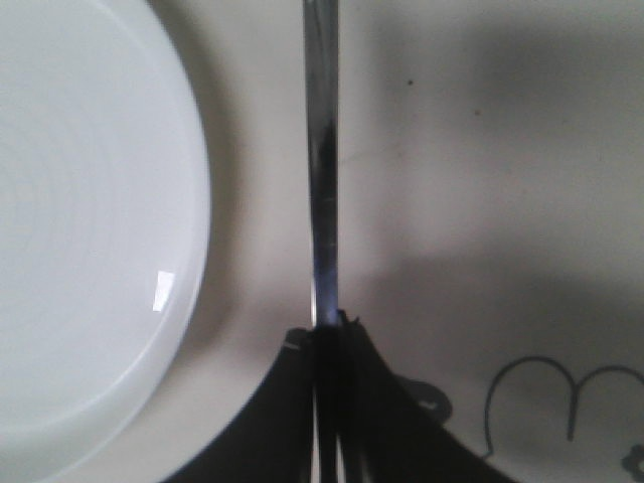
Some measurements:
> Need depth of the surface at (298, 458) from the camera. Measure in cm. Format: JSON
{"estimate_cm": 6.7}
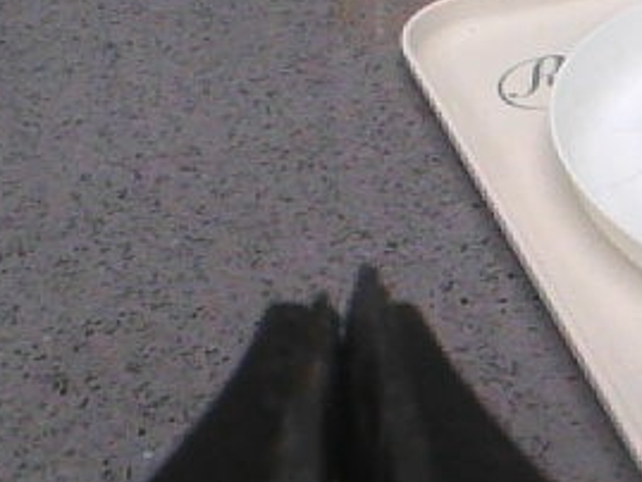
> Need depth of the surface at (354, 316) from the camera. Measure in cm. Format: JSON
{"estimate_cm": 13.0}
